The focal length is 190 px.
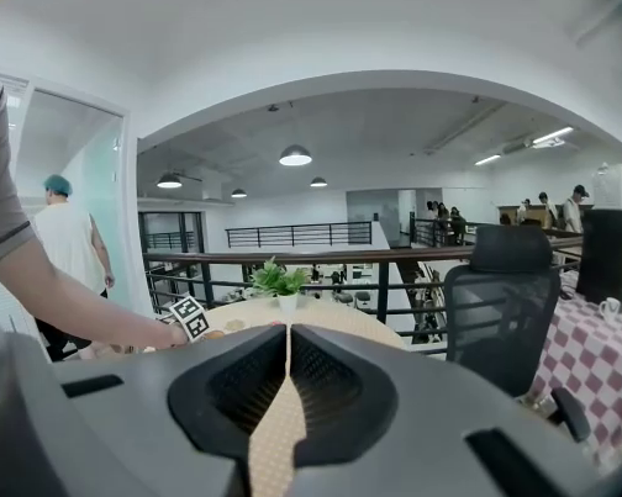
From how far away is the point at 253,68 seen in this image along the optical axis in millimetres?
985

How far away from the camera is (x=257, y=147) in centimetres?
468.0

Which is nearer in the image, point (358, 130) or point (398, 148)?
point (358, 130)

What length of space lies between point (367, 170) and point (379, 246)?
8.753ft

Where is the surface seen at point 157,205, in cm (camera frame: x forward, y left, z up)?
(432.5, 451.0, 124.5)

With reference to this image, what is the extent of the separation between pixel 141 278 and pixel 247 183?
257.30 inches

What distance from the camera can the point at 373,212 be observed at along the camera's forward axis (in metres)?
6.999

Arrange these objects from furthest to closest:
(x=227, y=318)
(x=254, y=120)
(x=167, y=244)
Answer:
(x=167, y=244)
(x=254, y=120)
(x=227, y=318)

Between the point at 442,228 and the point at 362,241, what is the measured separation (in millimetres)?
2862

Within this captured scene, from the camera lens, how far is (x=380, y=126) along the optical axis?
406.8 centimetres

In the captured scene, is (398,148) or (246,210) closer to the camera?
(398,148)

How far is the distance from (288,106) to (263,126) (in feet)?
2.900

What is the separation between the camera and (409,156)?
5.871 meters

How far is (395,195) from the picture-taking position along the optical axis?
6.782 metres

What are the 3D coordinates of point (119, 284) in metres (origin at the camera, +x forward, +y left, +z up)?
(1.217, 1.786, -0.375)

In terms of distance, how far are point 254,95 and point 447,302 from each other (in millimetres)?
1638

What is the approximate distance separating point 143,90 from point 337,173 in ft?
19.873

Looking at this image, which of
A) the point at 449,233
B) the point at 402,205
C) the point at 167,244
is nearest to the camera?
the point at 449,233

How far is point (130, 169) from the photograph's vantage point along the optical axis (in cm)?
114.1

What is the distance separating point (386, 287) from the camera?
1.200m

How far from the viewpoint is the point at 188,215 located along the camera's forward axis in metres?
5.966

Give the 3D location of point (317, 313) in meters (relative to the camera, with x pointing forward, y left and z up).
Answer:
(0.911, -0.037, -0.326)

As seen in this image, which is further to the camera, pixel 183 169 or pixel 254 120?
pixel 183 169
